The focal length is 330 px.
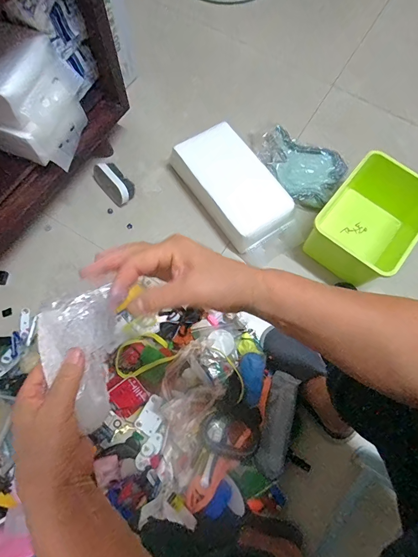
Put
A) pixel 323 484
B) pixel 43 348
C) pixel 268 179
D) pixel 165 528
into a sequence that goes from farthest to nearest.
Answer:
pixel 268 179
pixel 323 484
pixel 165 528
pixel 43 348

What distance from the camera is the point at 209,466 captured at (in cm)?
63.1

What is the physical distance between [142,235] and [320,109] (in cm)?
75.5

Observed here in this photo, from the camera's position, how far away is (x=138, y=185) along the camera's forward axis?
88.3cm

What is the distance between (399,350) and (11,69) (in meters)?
0.74

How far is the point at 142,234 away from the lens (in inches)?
32.74

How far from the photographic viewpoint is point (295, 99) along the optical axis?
1.12m

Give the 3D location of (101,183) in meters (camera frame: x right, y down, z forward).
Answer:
(-0.280, -0.248, 0.860)

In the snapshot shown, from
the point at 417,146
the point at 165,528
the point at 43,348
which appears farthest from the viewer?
the point at 417,146

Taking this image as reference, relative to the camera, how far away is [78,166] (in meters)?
0.88

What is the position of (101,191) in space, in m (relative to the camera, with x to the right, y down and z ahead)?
(-0.282, -0.229, 0.866)

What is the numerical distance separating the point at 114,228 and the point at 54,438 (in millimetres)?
644

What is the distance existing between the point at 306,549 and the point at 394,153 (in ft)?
3.62

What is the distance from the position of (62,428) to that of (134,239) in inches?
23.83

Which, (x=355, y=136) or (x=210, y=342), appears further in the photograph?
(x=355, y=136)

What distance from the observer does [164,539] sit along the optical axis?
0.57m

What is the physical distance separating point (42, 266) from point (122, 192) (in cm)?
26.7

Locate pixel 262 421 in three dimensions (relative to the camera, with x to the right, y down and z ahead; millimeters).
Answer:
(109, 295, 674)

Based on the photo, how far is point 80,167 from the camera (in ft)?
2.90

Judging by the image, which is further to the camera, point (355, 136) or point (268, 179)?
point (355, 136)

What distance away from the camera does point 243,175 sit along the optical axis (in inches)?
31.88

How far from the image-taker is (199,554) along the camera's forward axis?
1.858ft

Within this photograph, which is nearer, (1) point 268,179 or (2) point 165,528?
(2) point 165,528
